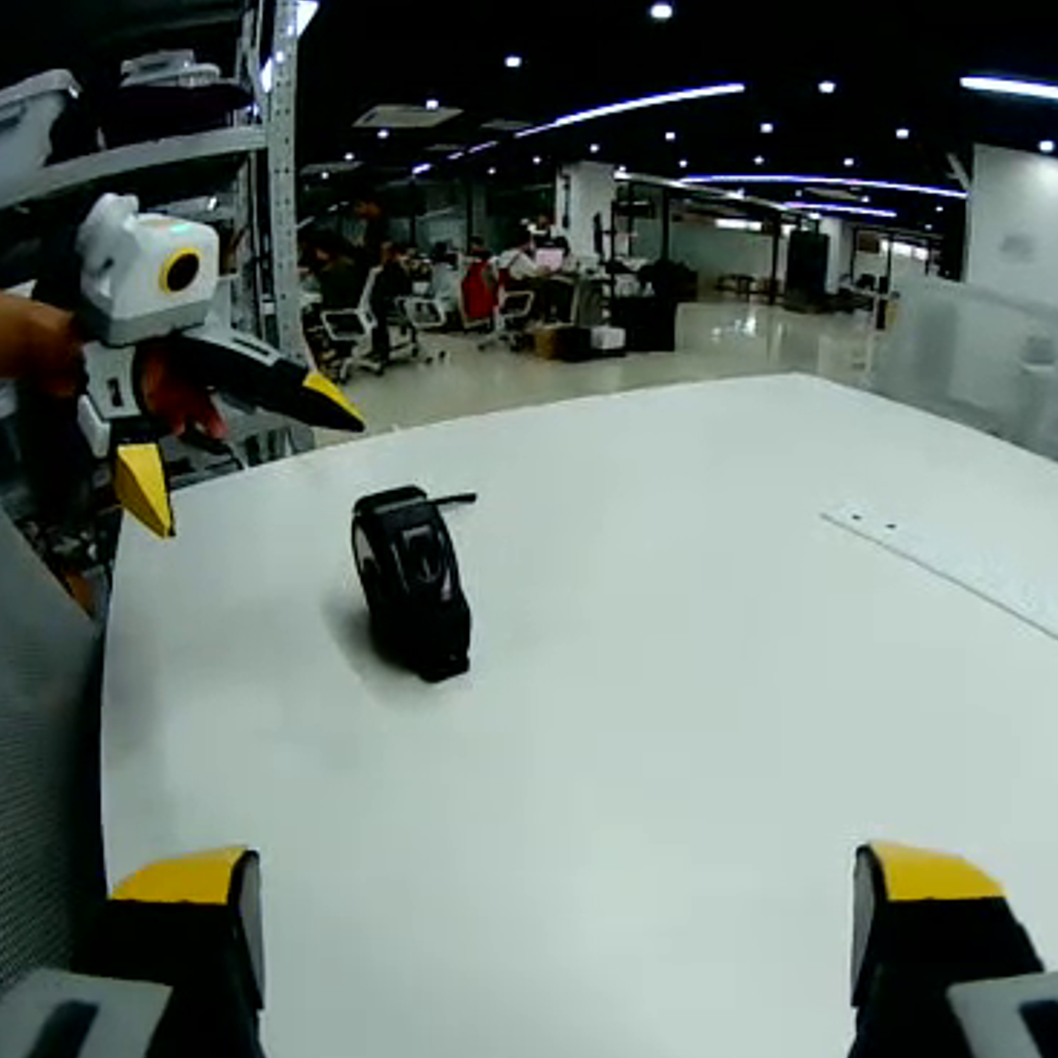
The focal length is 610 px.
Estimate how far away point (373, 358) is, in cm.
426.4
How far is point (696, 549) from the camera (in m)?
0.460
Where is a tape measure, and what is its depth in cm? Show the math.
Position in the image: (407, 580)
Opposite edges: (409, 669), (414, 488)
Apparent size = sqrt((414 - 409)^2 + (669 - 488)^2) = 181 px
Actual size ≈ 10.1 cm
Depth = focal length * actual size / apparent size = 610 * 10.1 / 181 = 34.0 cm
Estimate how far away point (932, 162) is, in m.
4.207
